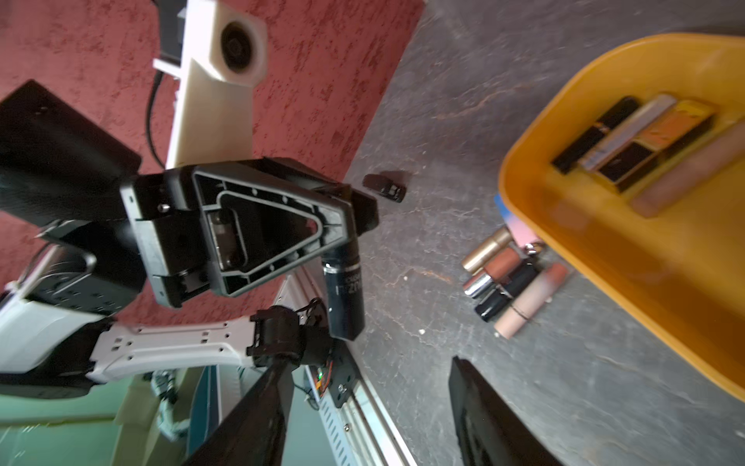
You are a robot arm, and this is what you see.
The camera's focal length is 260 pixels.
- Tool tip moves 30 mm along its heading. Still short of the dark cylindrical lipstick at (345, 294) afterwards?
A: No
B: Yes
- B: Yes
- How far apart sideways are the gripper tips and the dark cylindrical lipstick at (345, 294), and in what direction (millimeters)?
- left 12 mm
